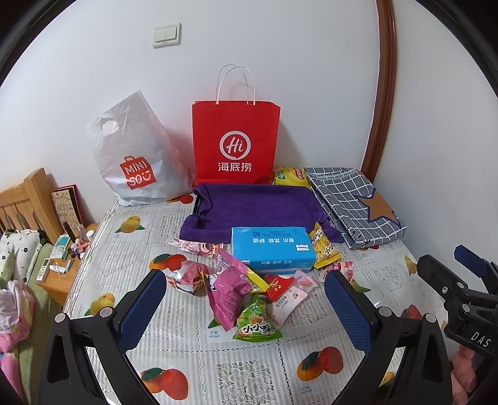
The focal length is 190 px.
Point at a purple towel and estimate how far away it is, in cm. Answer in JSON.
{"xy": [225, 206], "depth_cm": 52.6}
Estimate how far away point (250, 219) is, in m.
0.48
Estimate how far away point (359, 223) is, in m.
0.46
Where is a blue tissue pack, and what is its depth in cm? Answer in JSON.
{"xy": [268, 249], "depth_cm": 33.6}
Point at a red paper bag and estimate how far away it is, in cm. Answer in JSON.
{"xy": [234, 134], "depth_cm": 47.2}
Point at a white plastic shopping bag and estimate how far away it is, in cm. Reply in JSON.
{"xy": [137, 159], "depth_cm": 41.8}
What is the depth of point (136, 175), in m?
0.45
